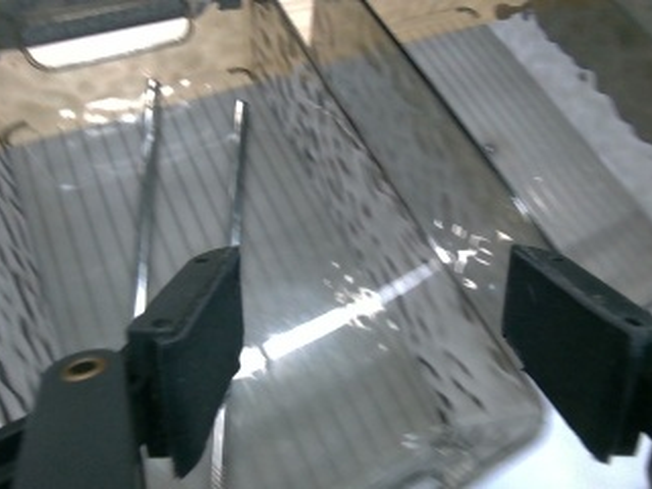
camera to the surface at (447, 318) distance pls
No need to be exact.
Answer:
18 cm
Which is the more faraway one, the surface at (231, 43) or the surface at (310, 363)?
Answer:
the surface at (231, 43)
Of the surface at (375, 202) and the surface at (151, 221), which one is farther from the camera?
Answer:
the surface at (151, 221)
